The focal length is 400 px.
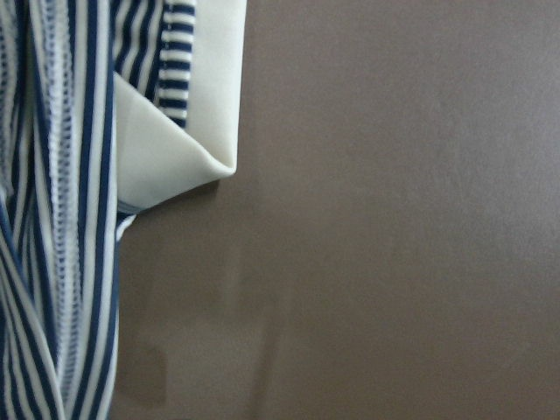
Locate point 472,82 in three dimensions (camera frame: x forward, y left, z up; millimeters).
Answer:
(199, -95, 62)

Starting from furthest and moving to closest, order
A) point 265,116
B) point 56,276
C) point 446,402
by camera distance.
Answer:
point 446,402, point 265,116, point 56,276

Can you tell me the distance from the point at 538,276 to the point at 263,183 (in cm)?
16.3

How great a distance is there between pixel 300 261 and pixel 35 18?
128 mm

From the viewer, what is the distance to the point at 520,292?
0.216 metres

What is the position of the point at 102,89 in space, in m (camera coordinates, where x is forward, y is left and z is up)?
(0.135, 0.059, 0.040)

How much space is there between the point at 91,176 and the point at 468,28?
18.4 centimetres

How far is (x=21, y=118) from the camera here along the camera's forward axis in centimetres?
13.1

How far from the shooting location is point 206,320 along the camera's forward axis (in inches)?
6.38

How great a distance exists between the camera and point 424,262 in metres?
0.195

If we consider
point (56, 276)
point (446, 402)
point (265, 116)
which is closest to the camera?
point (56, 276)

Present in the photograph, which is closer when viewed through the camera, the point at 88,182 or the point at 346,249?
the point at 88,182

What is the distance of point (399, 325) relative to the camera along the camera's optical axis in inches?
7.55

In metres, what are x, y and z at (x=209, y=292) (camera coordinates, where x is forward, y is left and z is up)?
(0.162, 0.029, -0.034)

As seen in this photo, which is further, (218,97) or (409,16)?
(409,16)

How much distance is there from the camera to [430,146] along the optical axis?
193 mm

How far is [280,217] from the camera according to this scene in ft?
0.559

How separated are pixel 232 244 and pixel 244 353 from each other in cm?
4.6

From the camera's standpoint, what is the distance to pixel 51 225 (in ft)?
0.429

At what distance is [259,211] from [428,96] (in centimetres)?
9.8

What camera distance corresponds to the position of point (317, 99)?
173 millimetres

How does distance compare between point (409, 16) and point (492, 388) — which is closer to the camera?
point (409, 16)

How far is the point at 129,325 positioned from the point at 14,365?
0.125ft
